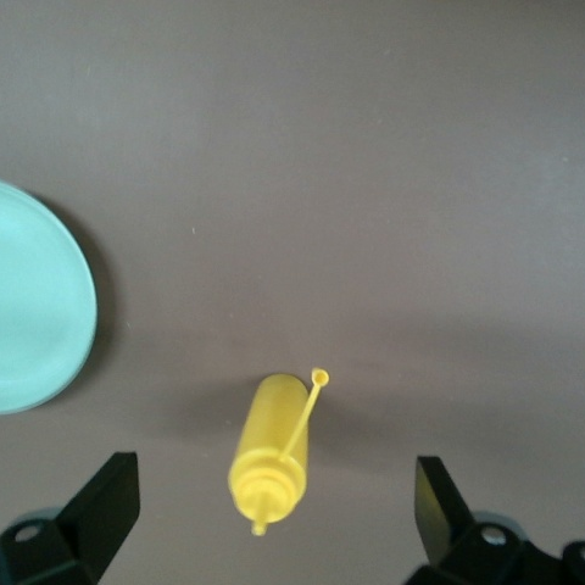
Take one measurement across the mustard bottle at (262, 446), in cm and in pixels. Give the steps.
Real size ≈ 4.6 cm
Endpoints: (238, 442), (306, 455)
Size in the image = √((306 - 238)² + (455 - 442)²) = 69 px
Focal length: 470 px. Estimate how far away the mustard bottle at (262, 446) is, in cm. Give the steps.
Distance from the camera = focal length × real size / size in the image = 470 × 4.6 / 69 = 31.3 cm
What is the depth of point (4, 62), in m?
0.374
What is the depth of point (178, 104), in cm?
37.9
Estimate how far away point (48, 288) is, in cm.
40.2
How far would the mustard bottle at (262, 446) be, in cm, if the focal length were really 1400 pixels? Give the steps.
Distance from the camera = focal length × real size / size in the image = 1400 × 4.6 / 69 = 93.3 cm
